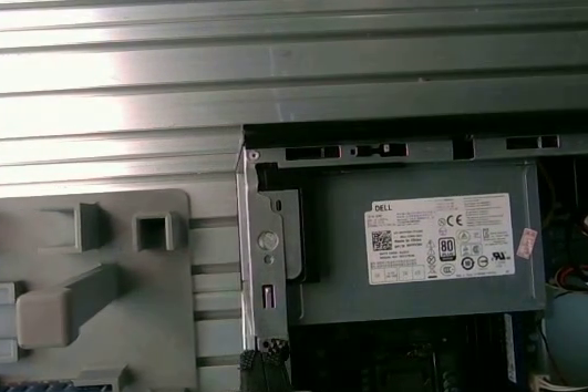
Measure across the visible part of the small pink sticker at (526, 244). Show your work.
Actual size ≈ 1.5 cm
Opposite edges: (523, 257), (531, 229)
Size in the image = √((531 - 523)² + (257 - 229)²) = 29 px
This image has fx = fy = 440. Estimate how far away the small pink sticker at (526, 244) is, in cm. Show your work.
Depth = focal length × actual size / size in the image = 440 × 1.5 / 29 = 22.8 cm
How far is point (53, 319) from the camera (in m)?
0.232
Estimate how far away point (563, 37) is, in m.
0.391
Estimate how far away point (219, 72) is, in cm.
38.4
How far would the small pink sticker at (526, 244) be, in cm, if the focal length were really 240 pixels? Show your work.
Depth = focal length × actual size / size in the image = 240 × 1.5 / 29 = 12.4 cm
